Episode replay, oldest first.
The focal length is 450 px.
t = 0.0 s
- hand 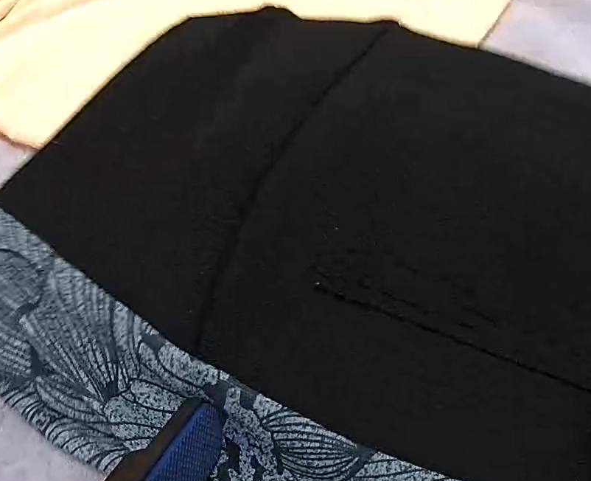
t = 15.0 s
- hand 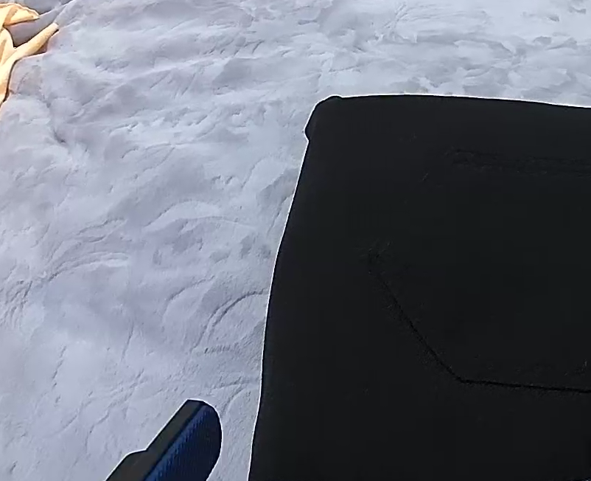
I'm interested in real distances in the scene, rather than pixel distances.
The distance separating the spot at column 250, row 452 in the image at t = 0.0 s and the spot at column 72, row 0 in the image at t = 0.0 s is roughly 345 millimeters.
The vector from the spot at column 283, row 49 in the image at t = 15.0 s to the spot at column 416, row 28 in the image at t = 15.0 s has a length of 105 millimeters.
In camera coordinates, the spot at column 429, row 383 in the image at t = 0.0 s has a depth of 96 millimeters.
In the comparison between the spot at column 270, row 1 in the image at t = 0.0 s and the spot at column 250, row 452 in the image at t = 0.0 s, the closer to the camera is the spot at column 250, row 452 in the image at t = 0.0 s.
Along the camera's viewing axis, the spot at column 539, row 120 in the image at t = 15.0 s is 170 millimeters out.
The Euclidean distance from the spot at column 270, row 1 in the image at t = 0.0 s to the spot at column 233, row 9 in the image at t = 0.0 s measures 20 millimeters.
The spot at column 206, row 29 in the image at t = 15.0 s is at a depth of 375 millimeters.
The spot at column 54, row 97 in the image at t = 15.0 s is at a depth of 360 millimeters.
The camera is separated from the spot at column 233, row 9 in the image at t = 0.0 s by 221 millimeters.
